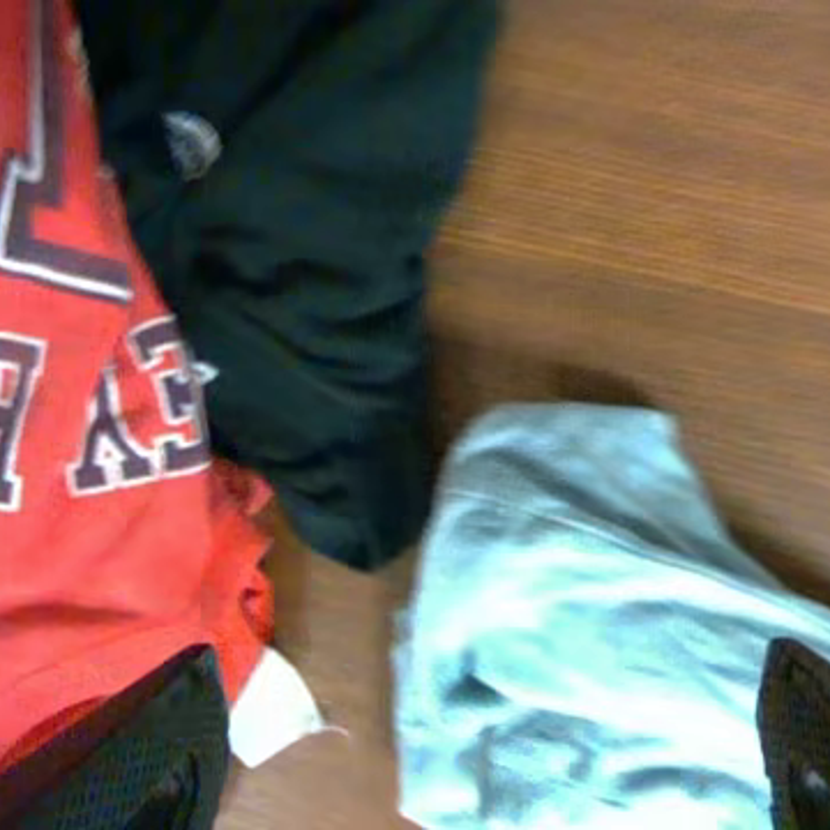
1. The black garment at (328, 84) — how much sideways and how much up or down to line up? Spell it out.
Left: forty-six millimetres, up: sixty-four millimetres
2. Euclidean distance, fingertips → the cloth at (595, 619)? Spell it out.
One hundred twenty-six millimetres
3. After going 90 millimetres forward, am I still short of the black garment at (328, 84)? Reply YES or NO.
YES
